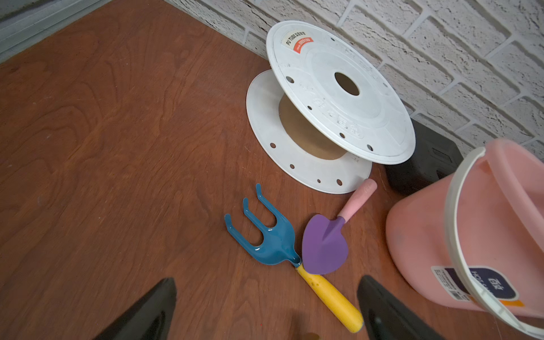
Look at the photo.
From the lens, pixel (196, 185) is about 0.248 meters away.
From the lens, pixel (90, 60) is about 0.268 meters away.
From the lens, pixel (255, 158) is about 0.303 meters away.
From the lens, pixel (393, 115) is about 0.340 meters away.
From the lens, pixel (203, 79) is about 0.335 meters away.
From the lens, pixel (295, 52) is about 0.297 meters away.
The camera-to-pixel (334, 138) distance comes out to 0.240 meters.
